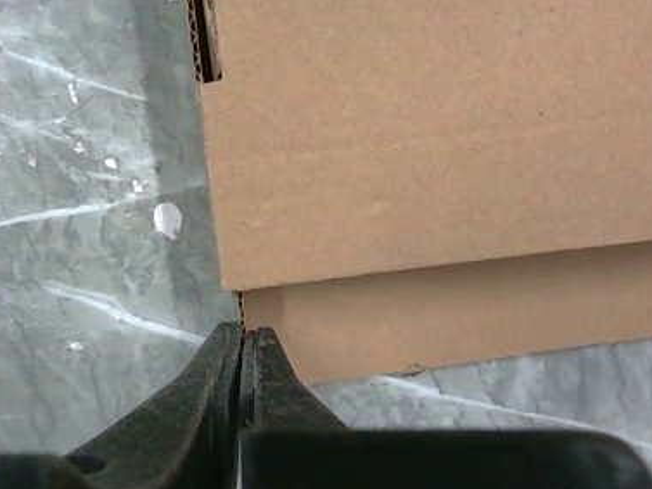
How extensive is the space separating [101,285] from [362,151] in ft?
0.234

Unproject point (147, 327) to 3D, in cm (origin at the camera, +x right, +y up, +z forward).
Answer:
(-4.3, -2.0, 16.1)

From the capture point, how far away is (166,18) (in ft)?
0.504

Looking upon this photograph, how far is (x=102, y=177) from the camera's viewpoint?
6.12 inches

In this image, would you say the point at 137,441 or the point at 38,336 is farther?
the point at 38,336

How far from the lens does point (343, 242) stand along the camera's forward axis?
134 mm

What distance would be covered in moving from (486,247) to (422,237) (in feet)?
0.044

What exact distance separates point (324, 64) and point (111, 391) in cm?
9.3

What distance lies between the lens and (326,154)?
0.131 metres

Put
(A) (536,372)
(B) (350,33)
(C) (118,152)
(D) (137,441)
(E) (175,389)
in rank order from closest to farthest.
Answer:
(D) (137,441)
(E) (175,389)
(B) (350,33)
(C) (118,152)
(A) (536,372)

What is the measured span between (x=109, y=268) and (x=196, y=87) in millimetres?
47

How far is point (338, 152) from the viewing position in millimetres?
132

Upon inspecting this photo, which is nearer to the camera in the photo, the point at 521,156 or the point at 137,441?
the point at 137,441

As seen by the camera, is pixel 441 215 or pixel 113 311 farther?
pixel 113 311

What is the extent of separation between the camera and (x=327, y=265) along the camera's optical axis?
0.134m

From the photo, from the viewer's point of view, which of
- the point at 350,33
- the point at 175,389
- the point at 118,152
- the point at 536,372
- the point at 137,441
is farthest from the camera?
the point at 536,372

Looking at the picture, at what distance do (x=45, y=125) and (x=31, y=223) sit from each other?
0.076ft

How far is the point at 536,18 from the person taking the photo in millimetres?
135

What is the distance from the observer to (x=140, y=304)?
16.0cm

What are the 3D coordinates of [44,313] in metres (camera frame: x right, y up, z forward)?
(-0.067, -0.016, 0.157)

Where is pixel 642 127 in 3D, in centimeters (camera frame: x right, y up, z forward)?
(6.3, 2.3, 14.1)

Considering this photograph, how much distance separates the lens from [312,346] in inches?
6.40
